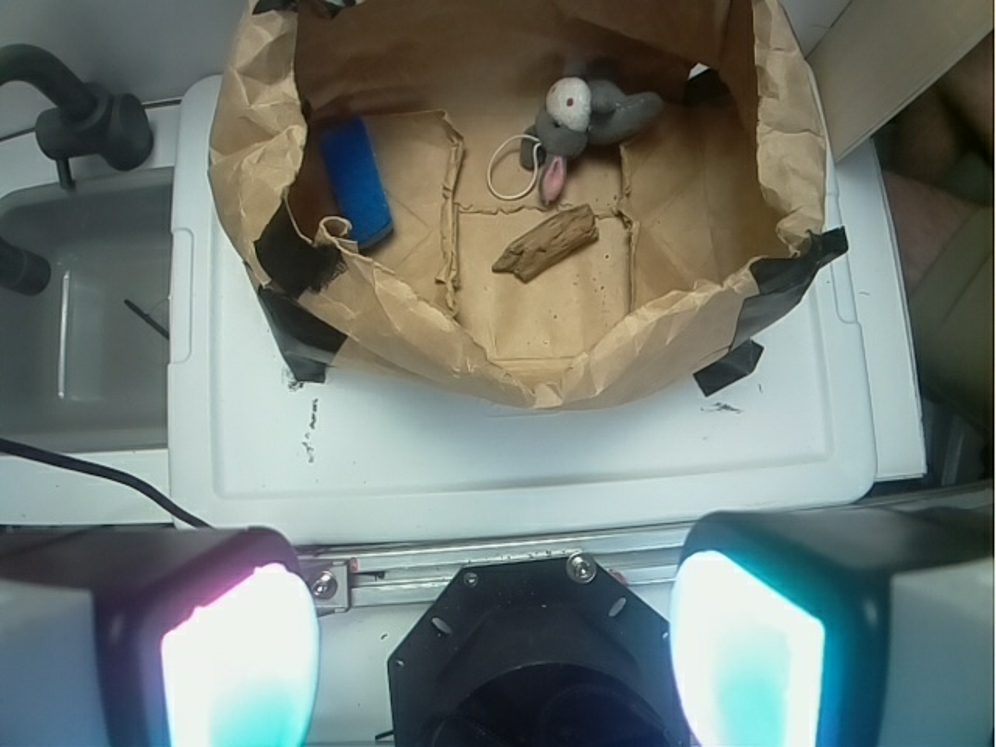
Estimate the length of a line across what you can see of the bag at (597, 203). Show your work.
Physical size ≈ 21.8 cm
Edges: (217, 203), (822, 203)
Size in pixels = 822 − 217 = 605 px
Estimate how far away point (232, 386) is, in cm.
28.8
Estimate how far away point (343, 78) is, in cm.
30.0
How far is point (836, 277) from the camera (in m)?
0.302
